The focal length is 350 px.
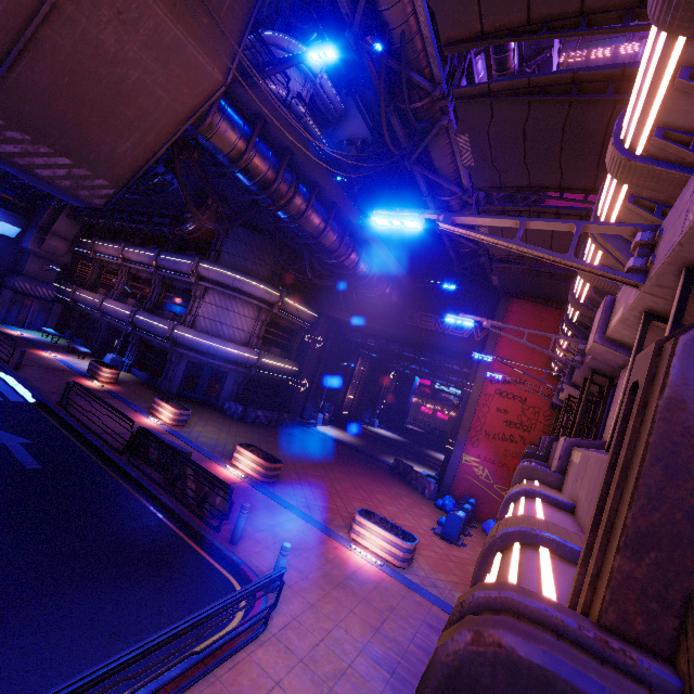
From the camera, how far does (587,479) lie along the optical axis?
11.0ft

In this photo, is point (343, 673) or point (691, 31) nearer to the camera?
point (691, 31)

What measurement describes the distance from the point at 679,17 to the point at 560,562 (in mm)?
3971

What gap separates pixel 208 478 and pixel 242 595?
5.44 metres

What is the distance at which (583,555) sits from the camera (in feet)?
3.75

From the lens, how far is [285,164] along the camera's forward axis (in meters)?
12.7

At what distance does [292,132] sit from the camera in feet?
40.6

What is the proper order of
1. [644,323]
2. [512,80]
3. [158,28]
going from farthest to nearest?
[512,80] → [158,28] → [644,323]

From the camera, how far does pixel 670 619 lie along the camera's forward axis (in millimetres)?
837

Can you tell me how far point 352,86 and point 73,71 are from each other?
702 inches

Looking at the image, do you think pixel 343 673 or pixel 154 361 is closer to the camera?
pixel 343 673

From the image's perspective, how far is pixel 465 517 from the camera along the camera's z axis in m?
15.2

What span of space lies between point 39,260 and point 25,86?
98.1ft

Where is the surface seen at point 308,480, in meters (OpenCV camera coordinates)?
(-1.78, 6.18, 16.02)

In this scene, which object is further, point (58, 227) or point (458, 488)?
point (58, 227)

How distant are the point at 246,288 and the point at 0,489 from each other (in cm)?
1643

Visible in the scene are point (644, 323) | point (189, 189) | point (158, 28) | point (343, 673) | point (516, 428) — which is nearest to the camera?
point (644, 323)

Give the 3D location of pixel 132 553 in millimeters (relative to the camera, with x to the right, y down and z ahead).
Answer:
(-4913, 4739, 7961)

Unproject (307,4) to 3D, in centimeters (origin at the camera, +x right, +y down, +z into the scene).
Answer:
(-190, -1645, 1669)

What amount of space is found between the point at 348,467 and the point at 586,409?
14.0 metres

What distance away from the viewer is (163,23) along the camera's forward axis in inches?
274

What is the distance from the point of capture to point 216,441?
17047mm

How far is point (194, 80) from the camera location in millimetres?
7953
